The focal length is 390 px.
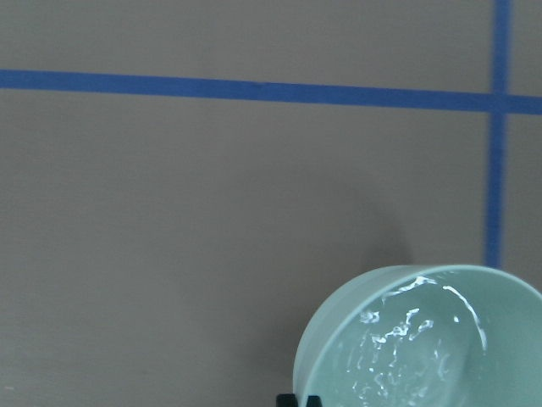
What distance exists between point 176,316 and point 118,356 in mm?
41

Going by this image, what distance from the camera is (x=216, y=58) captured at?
0.697 ft

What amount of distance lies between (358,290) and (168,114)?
13.6 centimetres

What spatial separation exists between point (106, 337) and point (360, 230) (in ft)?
0.513

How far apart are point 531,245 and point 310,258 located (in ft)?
0.416

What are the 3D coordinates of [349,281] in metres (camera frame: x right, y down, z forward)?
(0.042, 0.041, 0.212)

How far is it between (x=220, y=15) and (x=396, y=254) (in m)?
0.163

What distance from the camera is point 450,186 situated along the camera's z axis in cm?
21.9

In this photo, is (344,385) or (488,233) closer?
(344,385)

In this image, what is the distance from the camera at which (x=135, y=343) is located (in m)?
0.224

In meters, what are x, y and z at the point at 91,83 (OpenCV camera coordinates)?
(-0.097, -0.066, 0.212)

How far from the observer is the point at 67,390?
0.226 meters

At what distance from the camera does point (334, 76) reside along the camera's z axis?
0.698ft

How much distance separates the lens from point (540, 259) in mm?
225

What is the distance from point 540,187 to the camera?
0.725 ft

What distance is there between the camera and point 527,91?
0.710 feet

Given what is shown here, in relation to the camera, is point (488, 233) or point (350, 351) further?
point (488, 233)

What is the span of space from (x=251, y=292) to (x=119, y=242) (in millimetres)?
79

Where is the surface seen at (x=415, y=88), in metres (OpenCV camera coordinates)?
(0.079, -0.063, 0.214)

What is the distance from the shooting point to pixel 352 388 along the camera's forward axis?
0.664ft
